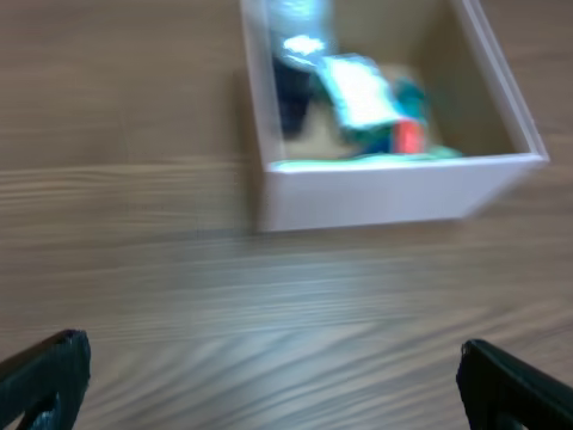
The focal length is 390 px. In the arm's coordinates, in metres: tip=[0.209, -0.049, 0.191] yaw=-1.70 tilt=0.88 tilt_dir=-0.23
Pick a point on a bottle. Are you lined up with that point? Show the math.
Bottle: at (299, 17)
Spot straight below the gripper: (237, 377)
Gap right in the picture ≈ 0.028 m
Gap up in the picture ≈ 0.224 m
Picture right, in the arm's axes = (cos(yaw), sin(yaw)) = (cos(-1.70), sin(-1.70)) = (-0.129, -0.992)
Picture up, in the arm's axes = (-sin(yaw), cos(yaw)) = (0.992, -0.129)
Move = gap right × picture right + gap up × picture up = 0.028 × (-0.129, -0.992) + 0.224 × (0.992, -0.129) = (0.219, -0.057) m
Target = tip + move = (0.209, -0.049) + (0.219, -0.057) = (0.428, -0.106) m
Length of the move = √(0.219² + (-0.057)²) = 0.226 m
Lined up (within 0.02 m)? 0.226 ≥ 0.02, so no
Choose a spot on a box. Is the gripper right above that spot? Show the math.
Box: at (426, 37)
Spot straight below the gripper: (237, 377)
Gap right in the picture ≈ 0.174 m
Gap up in the picture ≈ 0.312 m
Picture right, in the arm's axes = (cos(yaw), sin(yaw)) = (cos(-1.70), sin(-1.70)) = (-0.129, -0.992)
Picture up, in the arm's axes = (-sin(yaw), cos(yaw)) = (0.992, -0.129)
Move = gap right × picture right + gap up × picture up = 0.174 × (-0.129, -0.992) + 0.312 × (0.992, -0.129) = (0.287, -0.213) m
Target = tip + move = (0.209, -0.049) + (0.287, -0.213) = (0.496, -0.262) m
Length of the move = √(0.287² + (-0.213)²) = 0.357 m
Lined up (within 0.02 m)? 0.357 ≥ 0.02, so no
